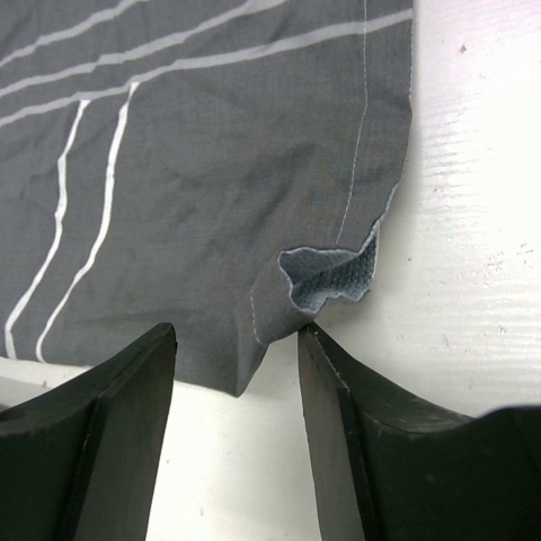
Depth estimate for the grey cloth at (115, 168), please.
Maybe 27.6 cm.
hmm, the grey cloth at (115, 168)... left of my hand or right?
Confirmed: left.
